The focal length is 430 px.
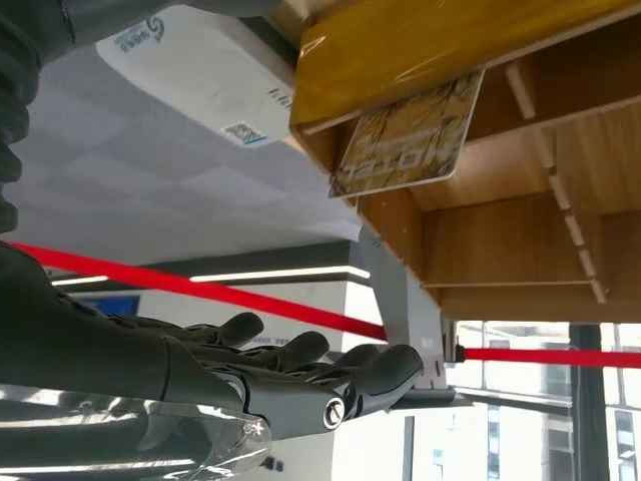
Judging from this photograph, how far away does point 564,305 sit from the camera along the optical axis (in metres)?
0.25

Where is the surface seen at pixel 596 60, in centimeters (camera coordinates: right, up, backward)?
(9.7, 6.3, -15.4)

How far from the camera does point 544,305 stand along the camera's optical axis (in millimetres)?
253

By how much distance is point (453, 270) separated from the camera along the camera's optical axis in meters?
0.27

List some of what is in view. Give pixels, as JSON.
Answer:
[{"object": "gold room key card", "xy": [406, 136]}]

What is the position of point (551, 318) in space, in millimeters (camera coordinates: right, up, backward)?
(132, -45, -249)

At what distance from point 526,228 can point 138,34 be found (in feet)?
0.76

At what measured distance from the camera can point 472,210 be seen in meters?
0.27

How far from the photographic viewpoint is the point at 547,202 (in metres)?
0.25

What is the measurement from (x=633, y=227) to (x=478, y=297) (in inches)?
3.59

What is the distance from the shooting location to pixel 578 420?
2.94 metres

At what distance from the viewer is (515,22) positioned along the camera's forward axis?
5.65 inches

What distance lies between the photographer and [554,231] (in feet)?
0.78
